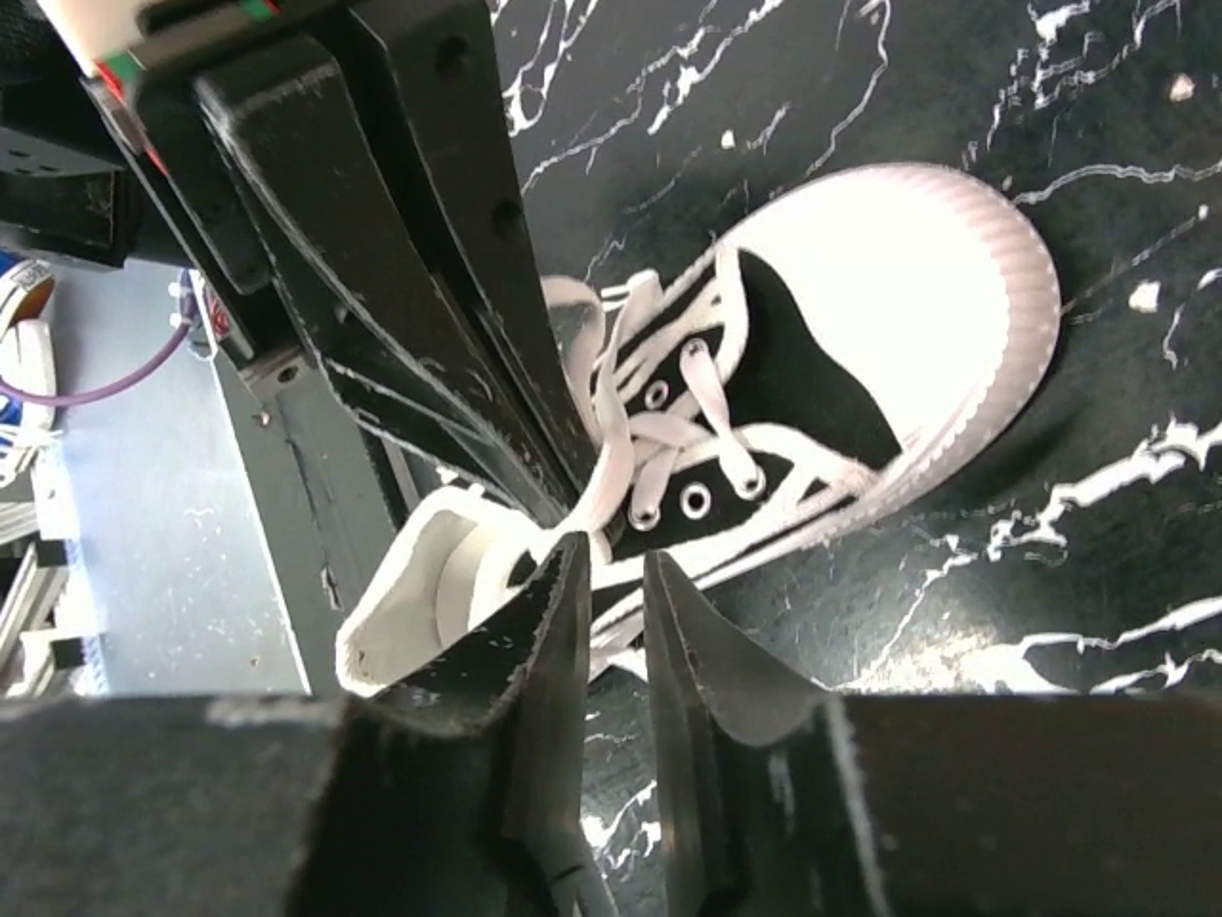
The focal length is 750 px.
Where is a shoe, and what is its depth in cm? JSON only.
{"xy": [863, 333], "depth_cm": 18.1}
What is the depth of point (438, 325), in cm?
15.2
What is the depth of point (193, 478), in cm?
53.1
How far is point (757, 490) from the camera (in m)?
0.19
